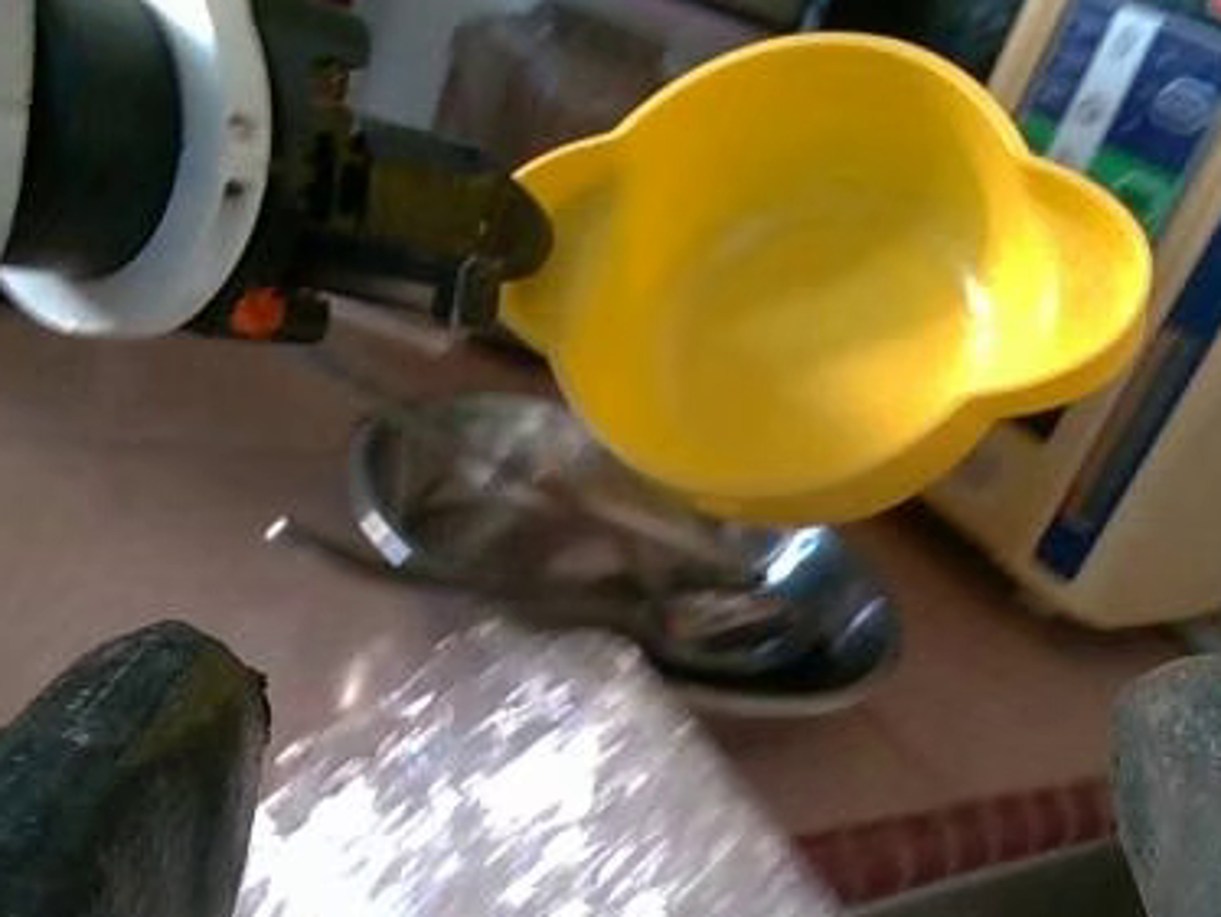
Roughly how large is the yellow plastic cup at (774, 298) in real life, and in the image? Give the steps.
Physical size ≈ 11.1 cm
Edges: (578, 409), (1030, 154)
Size in pixels = sqrt((1030 - 578)^2 + (409 - 154)^2) = 519 px
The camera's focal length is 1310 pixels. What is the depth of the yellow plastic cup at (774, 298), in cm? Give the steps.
Depth = focal length * physical size / size in pixels = 1310 * 11.1 / 519 = 28.0 cm
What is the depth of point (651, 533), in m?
0.41
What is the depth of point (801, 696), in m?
0.32
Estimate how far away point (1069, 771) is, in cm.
40.5
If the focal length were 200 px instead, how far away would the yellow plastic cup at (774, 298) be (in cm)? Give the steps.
Depth = focal length * physical size / size in pixels = 200 * 11.1 / 519 = 4.3 cm
